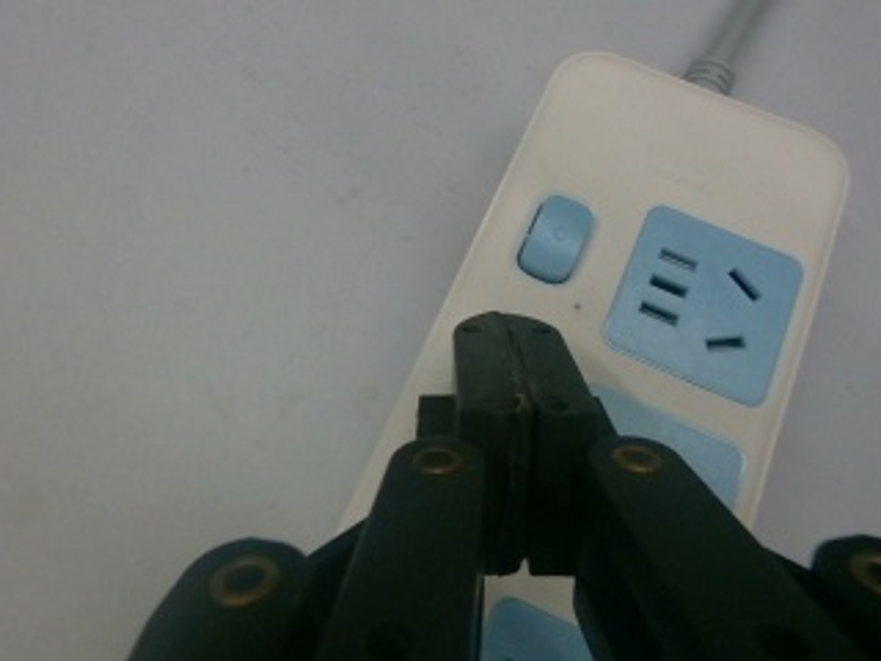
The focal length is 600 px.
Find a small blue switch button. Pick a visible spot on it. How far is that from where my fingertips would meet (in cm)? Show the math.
Where the fingertips would meet: at (495, 364), depth ≈ 11.2 cm
Small blue switch button: at (557, 238), depth ≈ 12.2 cm
Ahead = object depth - fingertip depth = 12.2 - 11.2 = 1.0 cm
Right of the fingertips ≈ 1.4 cm
Down from the fingertips ≈ -2.5 cm
Straight-line distance = sqrt(ahead^2 + right^2 + down^2) = sqrt(1.0^2 + 1.4^2 + (-2.5)^2) = 3.0 cm
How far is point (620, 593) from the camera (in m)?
0.06
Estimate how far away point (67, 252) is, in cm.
15.4
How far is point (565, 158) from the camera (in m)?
0.13
